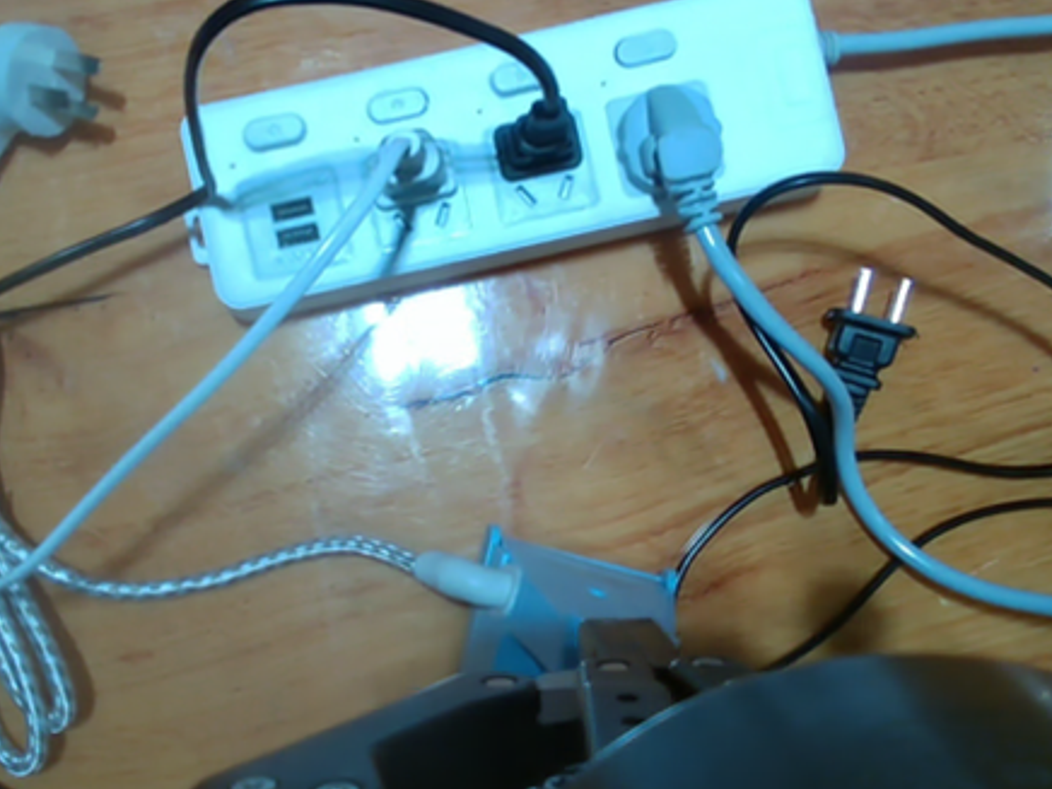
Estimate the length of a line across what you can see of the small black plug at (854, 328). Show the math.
True size ≈ 2.5 cm
Endpoints: (831, 312), (894, 355)
Size in pixels = √((894 − 831)² + (355 − 312)²) = 76 px
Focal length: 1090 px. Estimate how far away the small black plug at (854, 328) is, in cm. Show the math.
Depth = focal length × true size / size in pixels = 1090 × 2.5 / 76 = 35.9 cm
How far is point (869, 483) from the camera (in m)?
0.386
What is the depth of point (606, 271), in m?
0.391
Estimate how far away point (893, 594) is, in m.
0.383
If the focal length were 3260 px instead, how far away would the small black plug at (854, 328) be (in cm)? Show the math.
Depth = focal length × true size / size in pixels = 3260 × 2.5 / 76 = 107.2 cm
